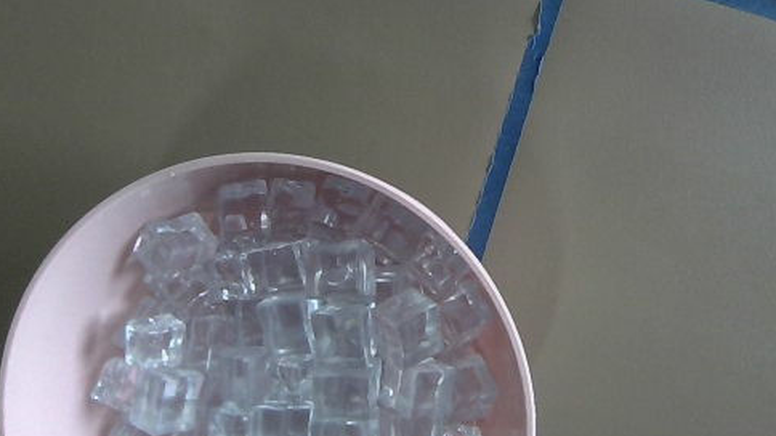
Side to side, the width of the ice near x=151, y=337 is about 2.3 centimetres.
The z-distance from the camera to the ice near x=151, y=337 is 31.0 centimetres.
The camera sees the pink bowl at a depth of 30.3 centimetres.
